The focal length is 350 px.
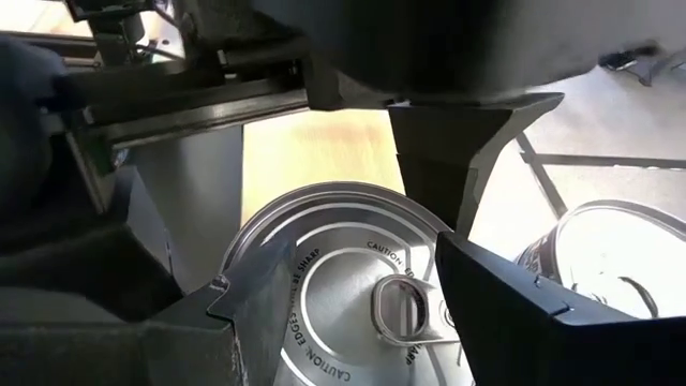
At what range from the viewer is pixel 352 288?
109 millimetres

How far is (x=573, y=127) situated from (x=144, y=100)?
2.264 m

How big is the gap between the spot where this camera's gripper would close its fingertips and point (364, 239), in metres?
0.010

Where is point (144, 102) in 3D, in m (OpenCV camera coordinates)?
(-0.044, -0.020, 0.077)

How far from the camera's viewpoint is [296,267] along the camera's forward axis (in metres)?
0.110

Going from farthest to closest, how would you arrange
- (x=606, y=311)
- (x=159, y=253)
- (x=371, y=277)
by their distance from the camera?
(x=371, y=277) > (x=159, y=253) > (x=606, y=311)

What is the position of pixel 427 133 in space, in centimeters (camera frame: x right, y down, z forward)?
(3.0, -2.1, 12.5)

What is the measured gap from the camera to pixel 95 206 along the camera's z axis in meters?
0.068

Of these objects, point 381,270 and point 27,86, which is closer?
point 27,86

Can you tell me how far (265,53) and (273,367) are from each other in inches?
2.93

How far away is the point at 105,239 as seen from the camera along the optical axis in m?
0.068

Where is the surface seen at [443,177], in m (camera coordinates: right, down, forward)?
(0.036, -0.005, 0.125)

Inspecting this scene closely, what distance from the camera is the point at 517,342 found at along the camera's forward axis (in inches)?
2.64

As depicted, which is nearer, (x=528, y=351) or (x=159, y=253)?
(x=528, y=351)

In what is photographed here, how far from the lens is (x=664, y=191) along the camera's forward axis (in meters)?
1.713

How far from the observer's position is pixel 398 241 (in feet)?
0.387

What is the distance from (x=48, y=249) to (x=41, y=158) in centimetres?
1.6

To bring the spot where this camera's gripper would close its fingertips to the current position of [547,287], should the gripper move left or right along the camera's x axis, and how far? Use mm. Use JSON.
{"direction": "right", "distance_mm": 30}

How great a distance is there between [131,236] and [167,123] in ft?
0.092

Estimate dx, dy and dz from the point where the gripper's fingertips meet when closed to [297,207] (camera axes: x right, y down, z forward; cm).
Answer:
(-2.6, -1.3, 1.2)

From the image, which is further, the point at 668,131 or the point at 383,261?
the point at 668,131

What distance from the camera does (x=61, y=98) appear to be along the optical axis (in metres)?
0.070

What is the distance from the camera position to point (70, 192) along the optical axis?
66mm

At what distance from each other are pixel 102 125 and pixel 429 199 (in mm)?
104

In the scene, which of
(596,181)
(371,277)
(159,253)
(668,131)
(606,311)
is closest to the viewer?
(606,311)

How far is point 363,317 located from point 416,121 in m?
0.070

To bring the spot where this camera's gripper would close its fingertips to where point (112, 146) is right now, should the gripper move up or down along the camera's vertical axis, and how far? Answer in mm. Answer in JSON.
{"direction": "up", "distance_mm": 29}
